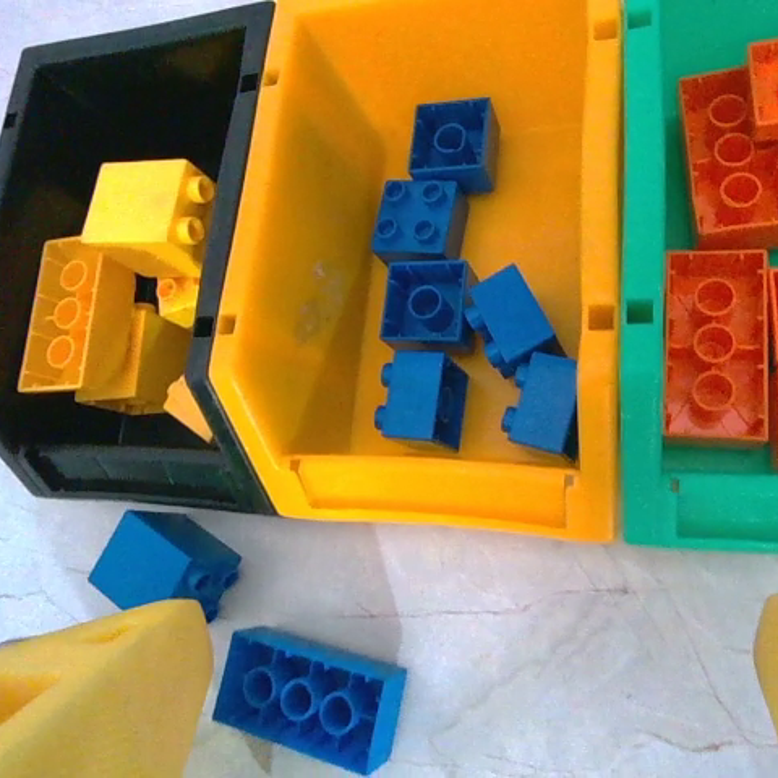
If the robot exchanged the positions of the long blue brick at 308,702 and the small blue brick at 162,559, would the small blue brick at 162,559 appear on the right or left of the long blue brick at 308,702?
right
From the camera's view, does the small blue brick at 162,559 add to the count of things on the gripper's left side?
yes
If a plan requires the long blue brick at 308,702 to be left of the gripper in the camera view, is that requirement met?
yes
